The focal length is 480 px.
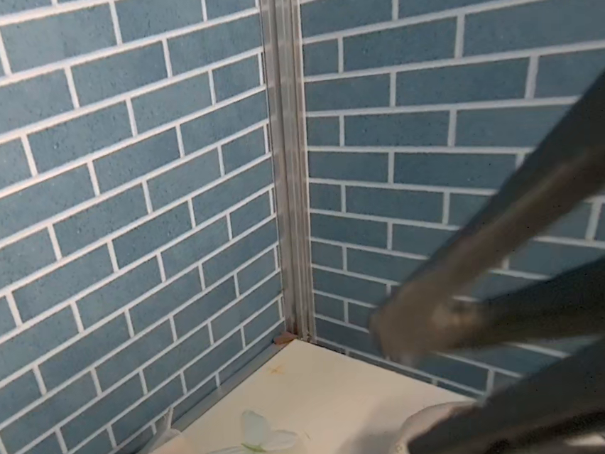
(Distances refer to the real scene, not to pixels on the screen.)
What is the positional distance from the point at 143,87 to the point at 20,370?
1.014ft

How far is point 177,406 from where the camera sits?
0.62m

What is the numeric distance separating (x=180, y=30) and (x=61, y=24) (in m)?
0.15

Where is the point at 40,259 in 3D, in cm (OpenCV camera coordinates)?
(-25.5, 2.6, 42.5)

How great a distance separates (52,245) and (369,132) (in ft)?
1.32

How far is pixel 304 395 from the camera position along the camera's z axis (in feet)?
2.08

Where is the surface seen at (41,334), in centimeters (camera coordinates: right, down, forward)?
(-26.3, 10.0, 43.3)

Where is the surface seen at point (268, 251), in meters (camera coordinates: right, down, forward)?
(-0.054, 0.036, 0.742)

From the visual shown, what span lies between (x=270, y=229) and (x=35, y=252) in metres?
0.38

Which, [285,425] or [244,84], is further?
[244,84]

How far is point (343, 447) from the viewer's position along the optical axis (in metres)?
0.55

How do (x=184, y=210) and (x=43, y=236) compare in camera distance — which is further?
(x=184, y=210)

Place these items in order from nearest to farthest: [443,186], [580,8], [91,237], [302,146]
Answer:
[91,237] → [580,8] → [443,186] → [302,146]

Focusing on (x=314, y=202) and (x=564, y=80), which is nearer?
(x=564, y=80)

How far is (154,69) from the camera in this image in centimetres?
51.8

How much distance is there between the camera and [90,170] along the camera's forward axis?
0.46 m

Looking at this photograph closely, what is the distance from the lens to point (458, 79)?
0.59 metres

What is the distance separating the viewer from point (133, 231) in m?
0.52

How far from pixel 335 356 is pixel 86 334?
14.39 inches

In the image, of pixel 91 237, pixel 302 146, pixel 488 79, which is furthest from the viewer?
pixel 302 146

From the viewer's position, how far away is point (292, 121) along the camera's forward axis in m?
0.69

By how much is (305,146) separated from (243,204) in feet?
0.36

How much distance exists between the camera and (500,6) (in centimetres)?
55.7
